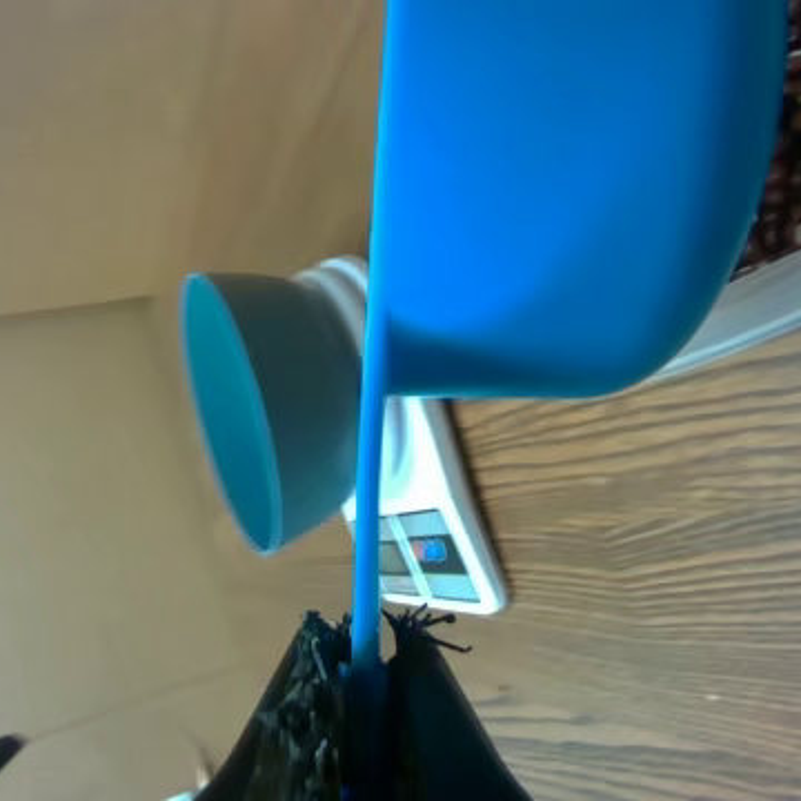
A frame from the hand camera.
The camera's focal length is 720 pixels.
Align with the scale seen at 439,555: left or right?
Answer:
right
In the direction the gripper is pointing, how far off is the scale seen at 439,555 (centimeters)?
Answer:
26.4 centimeters
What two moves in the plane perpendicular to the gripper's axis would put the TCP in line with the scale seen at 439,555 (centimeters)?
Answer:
2.9 centimeters to the right and 18.0 centimeters down
